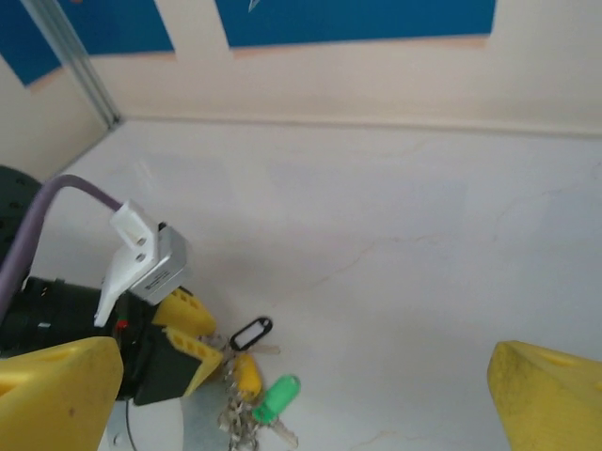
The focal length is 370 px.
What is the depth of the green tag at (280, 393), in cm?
31.2
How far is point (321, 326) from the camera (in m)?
0.37
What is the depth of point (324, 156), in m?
0.58
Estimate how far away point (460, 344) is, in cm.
33.3
